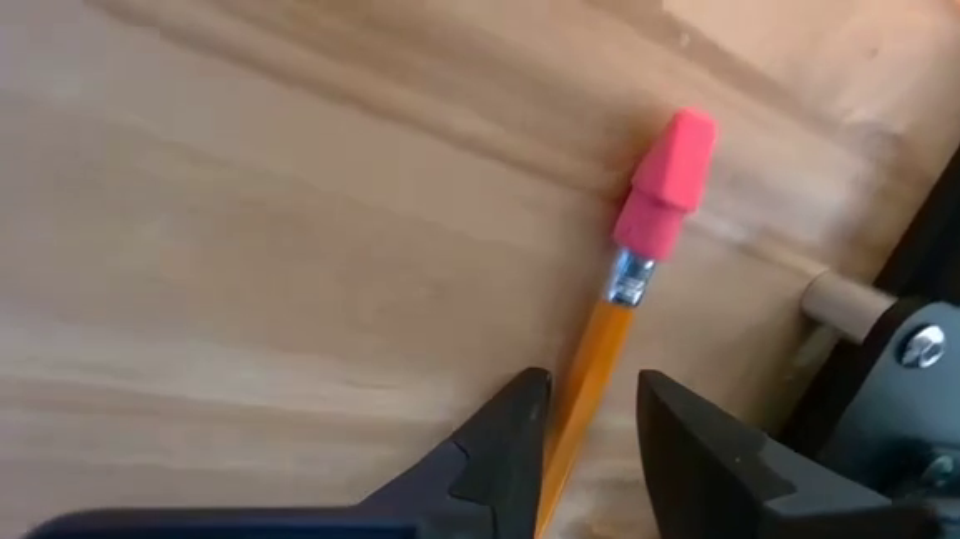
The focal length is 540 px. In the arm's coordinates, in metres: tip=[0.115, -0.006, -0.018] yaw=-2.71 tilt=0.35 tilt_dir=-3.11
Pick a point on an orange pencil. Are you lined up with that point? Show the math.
Orange pencil: pixel (594, 340)
Where the gripper would land: (595, 393)
Error right in the picture ≈ -0.001 m
Error up in the picture ≈ 0.014 m
Picture right, in the arm's axes = (cos(yaw), sin(yaw)) = (cos(-2.71), sin(-2.71)) = (-0.908, -0.418)
Picture up, in the arm's axes = (-sin(yaw), cos(yaw)) = (0.418, -0.908)
Move = error right · picture right + error up · picture up = -0.001 · (-0.908, -0.418) + 0.014 · (0.418, -0.908) = (0.007, -0.012) m
Goal = tip + move = (0.115, -0.006) + (0.007, -0.012) = (0.122, -0.018) m
Distance to move = √(0.007² + (-0.012)²) = 0.014 m
Lined up (within 0.02 m)? 0.014 < 0.02, so yes
